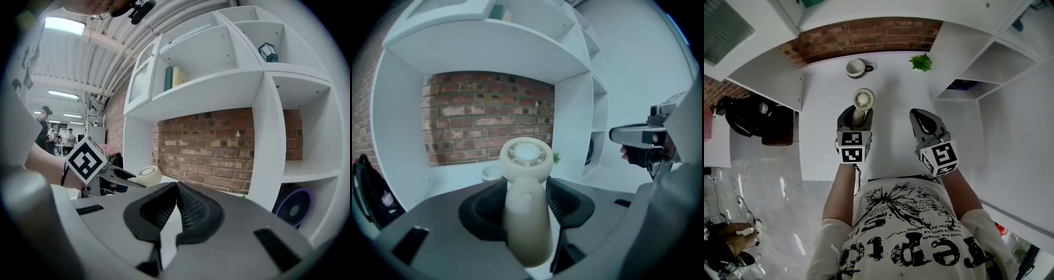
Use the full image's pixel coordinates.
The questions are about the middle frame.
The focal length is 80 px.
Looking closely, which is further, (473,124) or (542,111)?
(542,111)

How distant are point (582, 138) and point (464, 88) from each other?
64.2cm

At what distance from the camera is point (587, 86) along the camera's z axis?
28.1cm

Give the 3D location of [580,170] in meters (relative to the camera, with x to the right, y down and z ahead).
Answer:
(0.270, 0.158, 0.356)

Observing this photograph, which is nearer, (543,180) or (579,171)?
(543,180)

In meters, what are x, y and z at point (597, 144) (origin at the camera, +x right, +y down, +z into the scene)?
(0.502, 0.039, 0.485)

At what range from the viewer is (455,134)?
1.206ft

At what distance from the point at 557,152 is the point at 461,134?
0.568m

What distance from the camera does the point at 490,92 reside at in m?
0.401

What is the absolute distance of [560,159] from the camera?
0.475m

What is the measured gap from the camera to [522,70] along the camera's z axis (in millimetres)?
326

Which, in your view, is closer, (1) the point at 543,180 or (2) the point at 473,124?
(1) the point at 543,180

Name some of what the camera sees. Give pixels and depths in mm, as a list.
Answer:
- handheld fan (526,155): 98 mm

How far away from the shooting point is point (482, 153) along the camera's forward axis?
0.453 metres

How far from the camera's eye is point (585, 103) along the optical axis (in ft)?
1.017

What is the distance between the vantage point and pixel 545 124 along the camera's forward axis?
60.5cm

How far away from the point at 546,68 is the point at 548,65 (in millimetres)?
21

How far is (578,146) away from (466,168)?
1.838ft
